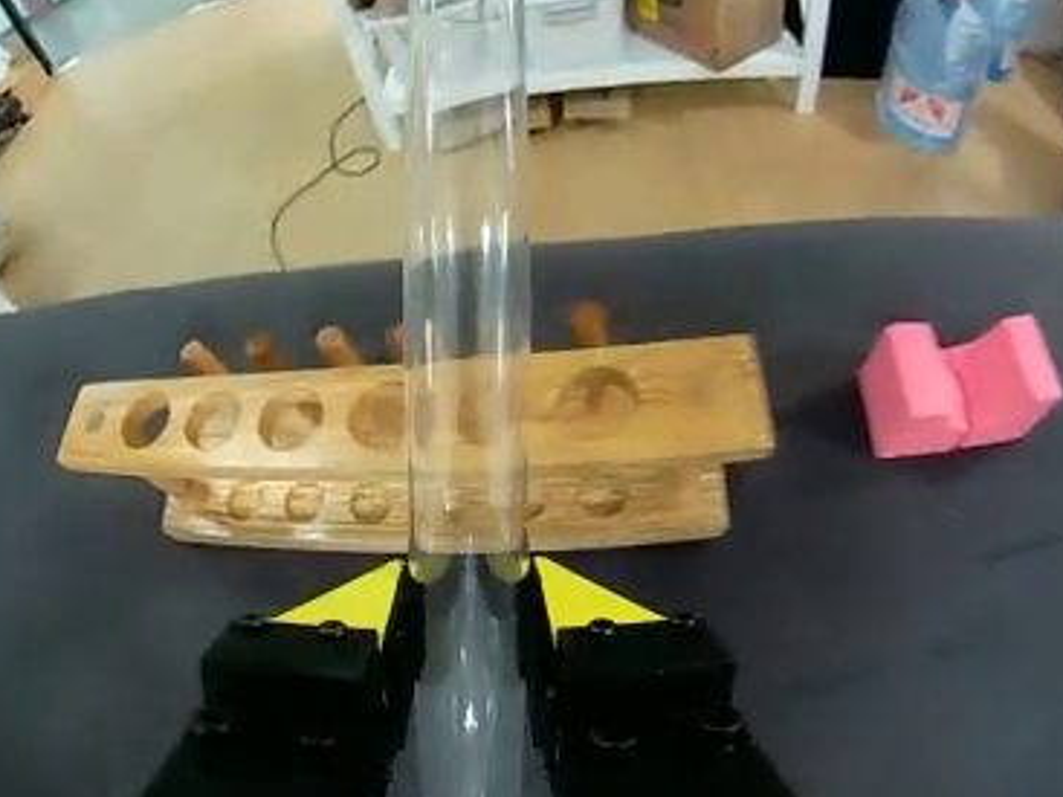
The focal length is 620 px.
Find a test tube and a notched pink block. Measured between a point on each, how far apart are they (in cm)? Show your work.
Test tube: at (470, 247), depth ≈ 10.6 cm
Notched pink block: at (908, 386), depth ≈ 19.0 cm
Offset in the image plane ≈ 16.4 cm
Depth offset = 19.0 - 10.6 = 8.4 cm
Straight-line distance = √(offset in the image plane² + depth offset²) = √(16.4² + 8.4²) = 18.4 cm
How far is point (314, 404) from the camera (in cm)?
18.0
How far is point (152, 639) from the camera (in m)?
0.226
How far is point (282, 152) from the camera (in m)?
1.765
